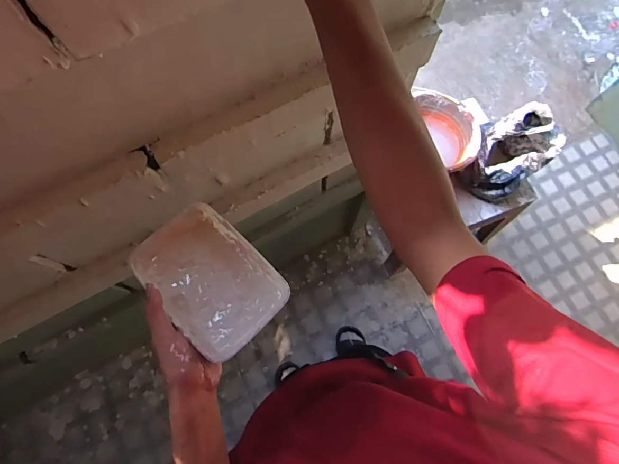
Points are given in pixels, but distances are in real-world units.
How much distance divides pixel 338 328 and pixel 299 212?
0.652 m

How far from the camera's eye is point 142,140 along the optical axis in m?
0.544

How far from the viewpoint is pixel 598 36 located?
6.578ft

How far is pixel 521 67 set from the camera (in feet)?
6.359

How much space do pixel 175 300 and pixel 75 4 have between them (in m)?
0.297

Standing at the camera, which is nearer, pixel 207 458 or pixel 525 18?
pixel 207 458

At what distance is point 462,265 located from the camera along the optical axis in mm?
291

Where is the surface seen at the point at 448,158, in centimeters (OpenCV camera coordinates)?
(45.9, -24.2, 122.2)

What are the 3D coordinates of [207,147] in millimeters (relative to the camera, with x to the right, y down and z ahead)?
(-159, -132, 579)

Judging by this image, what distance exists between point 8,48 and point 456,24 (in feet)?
7.429

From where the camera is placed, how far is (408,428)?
12.07 inches

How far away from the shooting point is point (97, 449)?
1.343 meters

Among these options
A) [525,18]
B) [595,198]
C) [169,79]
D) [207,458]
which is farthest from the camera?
[525,18]

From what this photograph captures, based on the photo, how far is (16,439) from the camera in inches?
51.74

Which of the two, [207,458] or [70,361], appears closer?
[207,458]

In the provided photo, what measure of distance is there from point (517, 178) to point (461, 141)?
0.677 ft

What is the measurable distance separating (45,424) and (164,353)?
140.5cm

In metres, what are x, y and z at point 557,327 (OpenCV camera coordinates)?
(0.165, 0.064, 0.247)

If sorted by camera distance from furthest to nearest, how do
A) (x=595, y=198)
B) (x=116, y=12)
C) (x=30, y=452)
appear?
(x=595, y=198) → (x=30, y=452) → (x=116, y=12)

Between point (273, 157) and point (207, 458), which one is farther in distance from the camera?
point (273, 157)

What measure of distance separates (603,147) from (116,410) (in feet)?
7.908

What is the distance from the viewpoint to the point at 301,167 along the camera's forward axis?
85.1 cm

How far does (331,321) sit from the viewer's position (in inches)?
61.05
